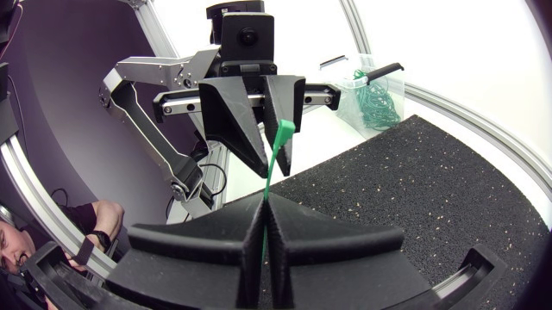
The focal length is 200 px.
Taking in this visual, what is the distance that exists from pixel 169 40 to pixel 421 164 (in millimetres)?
852

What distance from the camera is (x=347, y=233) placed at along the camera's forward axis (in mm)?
43

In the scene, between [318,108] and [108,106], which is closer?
[108,106]

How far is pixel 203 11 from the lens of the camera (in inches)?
23.11

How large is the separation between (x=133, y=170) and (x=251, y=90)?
5.443 ft

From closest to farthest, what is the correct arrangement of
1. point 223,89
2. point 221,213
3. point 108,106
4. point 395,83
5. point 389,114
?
point 221,213 → point 223,89 → point 108,106 → point 395,83 → point 389,114

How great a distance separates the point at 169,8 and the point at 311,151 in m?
0.747

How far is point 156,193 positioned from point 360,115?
1.720 m

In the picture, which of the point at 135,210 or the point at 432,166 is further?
the point at 135,210

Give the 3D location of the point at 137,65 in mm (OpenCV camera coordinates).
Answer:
(-257, -157, 301)

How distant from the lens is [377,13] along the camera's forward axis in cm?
49.5

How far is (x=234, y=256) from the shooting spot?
38 mm

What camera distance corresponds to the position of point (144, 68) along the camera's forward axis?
0.987 feet

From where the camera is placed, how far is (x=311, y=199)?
0.386 m

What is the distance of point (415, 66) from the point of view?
0.469 m

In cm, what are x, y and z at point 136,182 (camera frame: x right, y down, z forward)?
(-109.0, 31.4, 134.5)

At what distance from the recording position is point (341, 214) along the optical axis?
1.052ft
